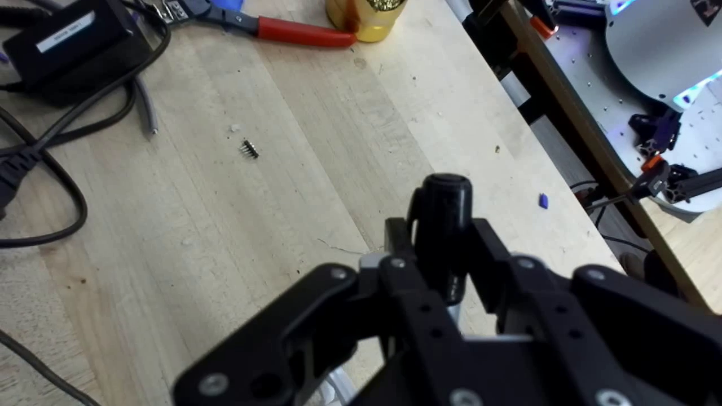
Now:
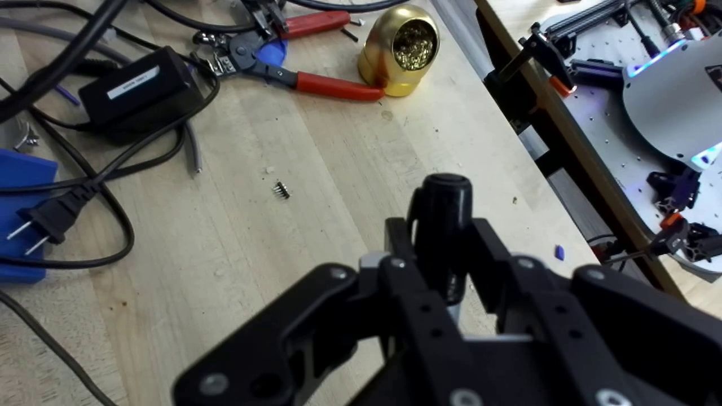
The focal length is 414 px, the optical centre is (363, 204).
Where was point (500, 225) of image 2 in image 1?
[483, 176]
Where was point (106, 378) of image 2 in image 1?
[70, 360]
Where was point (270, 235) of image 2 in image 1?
[240, 198]
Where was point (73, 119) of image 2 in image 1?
[3, 79]
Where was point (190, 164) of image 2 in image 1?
[144, 125]
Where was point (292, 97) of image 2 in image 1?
[254, 45]
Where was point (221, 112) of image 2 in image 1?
[175, 65]
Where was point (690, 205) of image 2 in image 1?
[671, 147]
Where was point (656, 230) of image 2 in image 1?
[638, 173]
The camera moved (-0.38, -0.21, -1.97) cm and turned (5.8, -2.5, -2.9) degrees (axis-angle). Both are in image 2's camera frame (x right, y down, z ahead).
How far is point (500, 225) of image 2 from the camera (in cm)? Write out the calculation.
Match in image 1: (483, 176)
Lens distortion: small
Corrected for the turn = (483, 176) rotated by (-5.8, 2.5, 2.9) degrees = (503, 224)
Parallax in x = 503 - 500 = 3 px, too small to triangulate
Estimated depth: about 39.5 cm
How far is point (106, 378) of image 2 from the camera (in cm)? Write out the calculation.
Match in image 1: (70, 360)
Lens distortion: small
Corrected for the turn = (70, 360) rotated by (-5.8, 2.5, 2.9) degrees = (76, 389)
Parallax in x = 76 - 106 = -30 px
Pixels from centre = 76 - 363 = -287 px
Depth = (focal length * move right - pixels from centre * move ahead) / parallax = (414 * (-0.38) - (-287) * (-1.97)) / (-30) = (-157.32 - 565.39) / (-30) = -722.71 / (-30) = 24.1 cm
